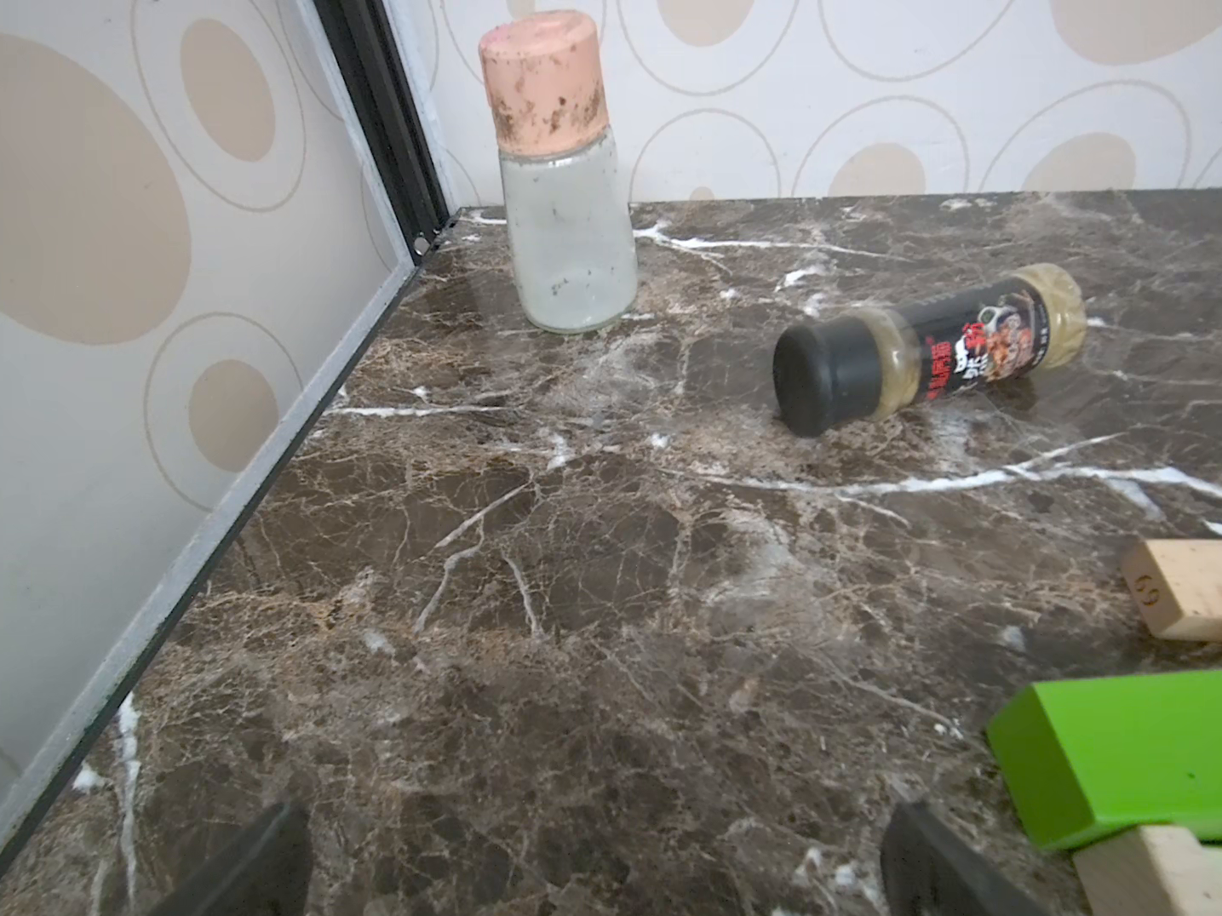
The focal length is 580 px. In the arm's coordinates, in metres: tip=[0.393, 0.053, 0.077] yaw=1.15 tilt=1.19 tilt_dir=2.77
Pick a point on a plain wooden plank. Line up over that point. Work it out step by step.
Plain wooden plank: pixel (1219, 590)
Where the gripper would land: (633, 904)
Offset right in the image ~ 0.169 m
Offset up in the image ~ 0.063 m
Image right, in the arm's axes = (cos(yaw), sin(yaw)) = (cos(1.15), sin(1.15)) = (0.408, 0.913)
Image up, in the arm's axes = (-sin(yaw), cos(yaw)) = (-0.913, 0.408)
Move = offset right * image right + offset up * image up = 0.169 * (0.408, 0.913) + 0.063 * (-0.913, 0.408) = (0.011, 0.180) m
Goal = tip + move = (0.393, 0.053) + (0.011, 0.180) = (0.404, 0.233) m
Length of the move = sqrt(0.011**2 + 0.180**2) = 0.180 m
Already lined up (within 0.02 m)? 0.180 >= 0.02, so no
